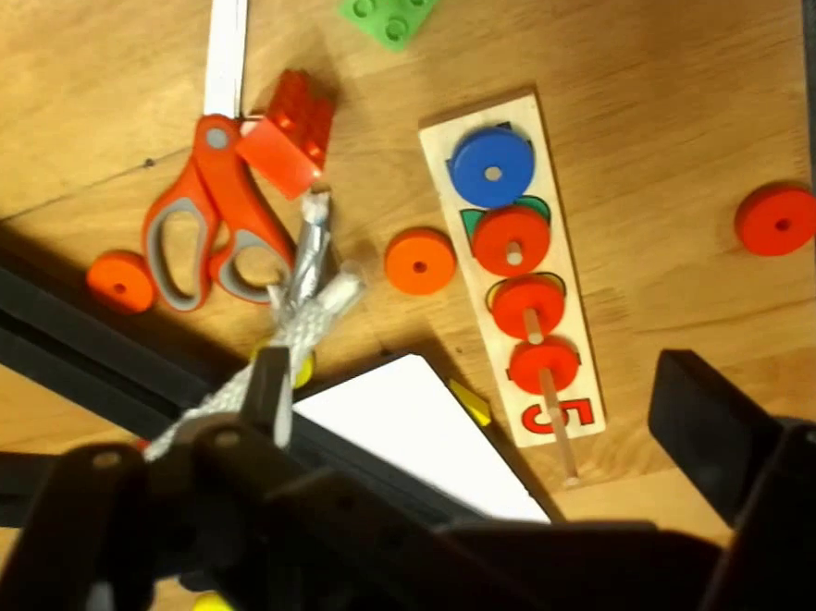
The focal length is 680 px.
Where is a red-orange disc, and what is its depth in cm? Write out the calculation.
Position in the image: (761, 224)
Opposite edges: (778, 182), (778, 255)
Size in the image = 255 − 182 = 73 px
Actual size ≈ 3.7 cm
Depth = focal length × actual size / size in the image = 680 × 3.7 / 73 = 34.5 cm
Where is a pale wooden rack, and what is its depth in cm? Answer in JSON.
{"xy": [435, 148], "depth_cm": 32.1}
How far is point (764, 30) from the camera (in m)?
0.288
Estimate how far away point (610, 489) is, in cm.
45.0
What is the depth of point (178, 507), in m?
0.111
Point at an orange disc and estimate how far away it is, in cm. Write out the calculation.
Position in the image: (439, 264)
Opposite edges: (384, 261), (456, 261)
Size in the image = 456 − 384 = 72 px
Actual size ≈ 3.7 cm
Depth = focal length × actual size / size in the image = 680 × 3.7 / 72 = 34.9 cm
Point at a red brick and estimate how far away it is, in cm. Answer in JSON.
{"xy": [284, 159], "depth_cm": 26.6}
